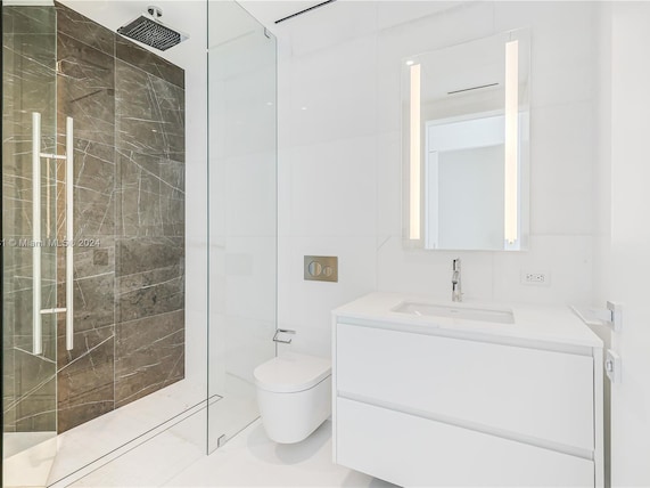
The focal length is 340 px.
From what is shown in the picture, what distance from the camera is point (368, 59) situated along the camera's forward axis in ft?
6.62

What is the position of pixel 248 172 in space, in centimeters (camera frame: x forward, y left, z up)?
(208, 48, 44)

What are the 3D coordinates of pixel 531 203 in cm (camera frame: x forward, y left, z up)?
(164, -99, 19)

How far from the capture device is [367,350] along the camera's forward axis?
1.48 meters

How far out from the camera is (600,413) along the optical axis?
112cm

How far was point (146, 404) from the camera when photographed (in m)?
2.41

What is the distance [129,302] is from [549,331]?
8.24ft

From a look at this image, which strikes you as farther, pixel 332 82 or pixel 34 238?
pixel 332 82

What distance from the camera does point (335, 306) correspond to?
2.15 metres

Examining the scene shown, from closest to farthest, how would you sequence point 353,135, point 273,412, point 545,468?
1. point 545,468
2. point 273,412
3. point 353,135

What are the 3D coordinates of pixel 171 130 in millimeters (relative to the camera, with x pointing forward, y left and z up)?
(2677, 1234, 906)

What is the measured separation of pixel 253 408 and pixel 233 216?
1.25 meters

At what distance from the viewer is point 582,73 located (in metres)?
1.54

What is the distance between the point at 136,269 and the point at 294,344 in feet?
4.21

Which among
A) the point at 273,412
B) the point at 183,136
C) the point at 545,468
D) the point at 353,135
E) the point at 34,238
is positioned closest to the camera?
the point at 545,468

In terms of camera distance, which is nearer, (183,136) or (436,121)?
(436,121)

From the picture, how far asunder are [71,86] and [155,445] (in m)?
2.21

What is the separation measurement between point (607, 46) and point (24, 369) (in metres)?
2.64

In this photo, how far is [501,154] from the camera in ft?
5.53

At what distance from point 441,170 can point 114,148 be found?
2.14 meters

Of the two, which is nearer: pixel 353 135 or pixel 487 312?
pixel 487 312

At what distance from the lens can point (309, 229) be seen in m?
2.22

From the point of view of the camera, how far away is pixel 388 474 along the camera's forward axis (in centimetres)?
146
